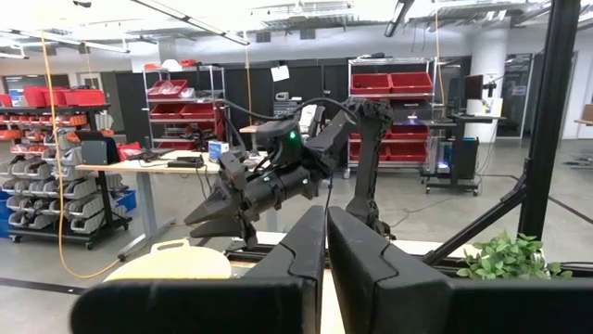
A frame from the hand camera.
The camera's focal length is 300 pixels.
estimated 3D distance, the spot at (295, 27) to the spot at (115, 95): 3.32 meters.
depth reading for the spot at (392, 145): 4.46 meters.
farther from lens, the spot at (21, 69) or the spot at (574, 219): The spot at (21, 69).
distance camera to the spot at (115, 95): 5.18 meters.
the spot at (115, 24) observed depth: 5.02 meters.
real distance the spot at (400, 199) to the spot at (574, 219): 1.69 meters.
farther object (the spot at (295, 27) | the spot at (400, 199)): The spot at (295, 27).
